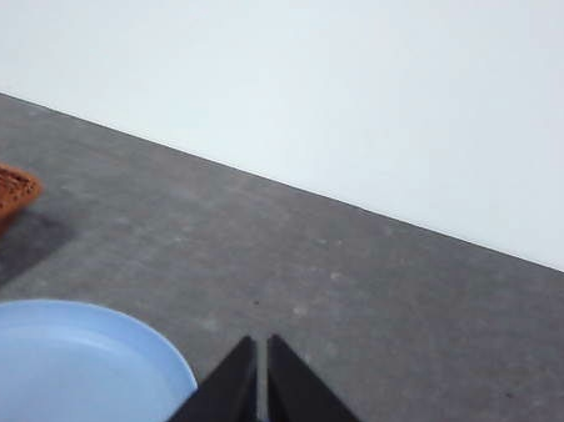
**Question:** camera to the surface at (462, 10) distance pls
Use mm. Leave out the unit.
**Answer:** 614

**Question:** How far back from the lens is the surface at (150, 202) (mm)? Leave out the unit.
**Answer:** 638

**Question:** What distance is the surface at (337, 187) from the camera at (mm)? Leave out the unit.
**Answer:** 737

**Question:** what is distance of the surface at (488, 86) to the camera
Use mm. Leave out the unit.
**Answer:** 636

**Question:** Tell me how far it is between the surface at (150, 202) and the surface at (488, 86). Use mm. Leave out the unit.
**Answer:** 398

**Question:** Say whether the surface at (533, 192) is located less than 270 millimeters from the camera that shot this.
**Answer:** No

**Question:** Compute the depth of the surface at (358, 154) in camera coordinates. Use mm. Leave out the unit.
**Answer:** 710

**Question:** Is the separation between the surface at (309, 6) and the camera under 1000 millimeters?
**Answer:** Yes

